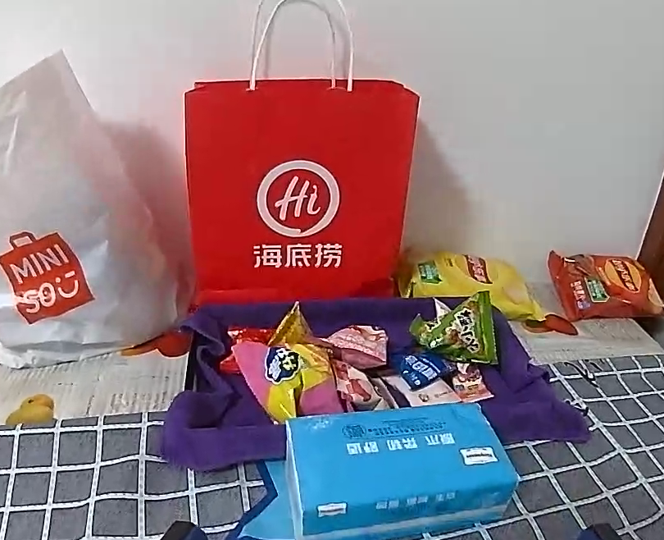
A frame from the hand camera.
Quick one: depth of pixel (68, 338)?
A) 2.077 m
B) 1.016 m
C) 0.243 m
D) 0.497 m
D) 0.497 m
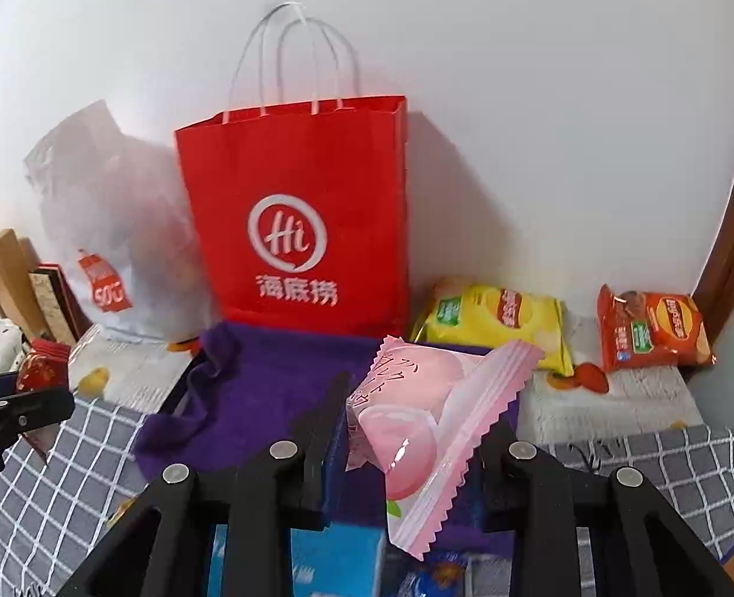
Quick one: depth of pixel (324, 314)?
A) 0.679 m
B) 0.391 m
B) 0.391 m
